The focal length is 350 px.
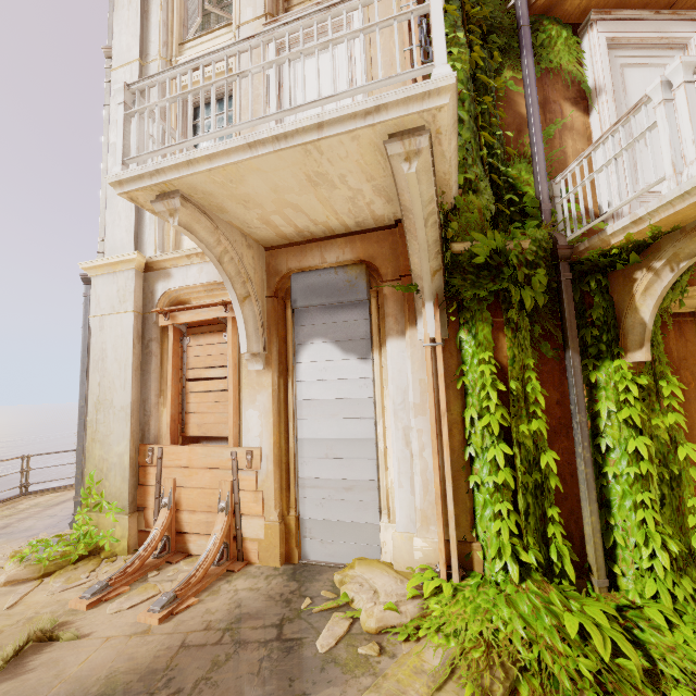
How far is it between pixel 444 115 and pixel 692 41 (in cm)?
542

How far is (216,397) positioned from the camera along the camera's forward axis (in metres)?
5.60

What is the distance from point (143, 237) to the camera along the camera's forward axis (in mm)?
6152

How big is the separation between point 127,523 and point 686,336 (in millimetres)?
8497

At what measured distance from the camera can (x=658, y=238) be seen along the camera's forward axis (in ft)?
12.2

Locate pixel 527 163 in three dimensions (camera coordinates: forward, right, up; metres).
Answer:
(4.96, 2.56, 2.63)

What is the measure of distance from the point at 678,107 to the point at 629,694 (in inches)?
200

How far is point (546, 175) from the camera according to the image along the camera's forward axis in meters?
4.71

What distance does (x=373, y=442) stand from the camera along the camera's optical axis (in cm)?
476

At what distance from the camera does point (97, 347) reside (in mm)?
5914

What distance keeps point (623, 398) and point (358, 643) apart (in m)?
3.95

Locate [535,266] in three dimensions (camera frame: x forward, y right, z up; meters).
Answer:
(4.33, 2.33, 1.01)

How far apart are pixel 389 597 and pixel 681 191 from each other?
476 centimetres

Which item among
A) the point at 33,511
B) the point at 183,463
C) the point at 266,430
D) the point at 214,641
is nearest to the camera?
the point at 214,641

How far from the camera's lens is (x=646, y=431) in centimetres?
418

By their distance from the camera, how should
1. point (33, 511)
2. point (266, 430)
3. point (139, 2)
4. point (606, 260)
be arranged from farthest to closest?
point (33, 511)
point (139, 2)
point (266, 430)
point (606, 260)

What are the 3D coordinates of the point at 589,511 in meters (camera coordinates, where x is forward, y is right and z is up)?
(4.00, 2.78, -1.88)

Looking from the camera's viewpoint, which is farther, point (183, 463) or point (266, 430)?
point (183, 463)

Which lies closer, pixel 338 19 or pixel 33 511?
pixel 338 19

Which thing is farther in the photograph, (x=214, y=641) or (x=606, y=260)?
(x=606, y=260)

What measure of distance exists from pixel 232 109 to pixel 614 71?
6.13 m

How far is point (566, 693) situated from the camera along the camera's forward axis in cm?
282

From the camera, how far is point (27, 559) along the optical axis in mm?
4992
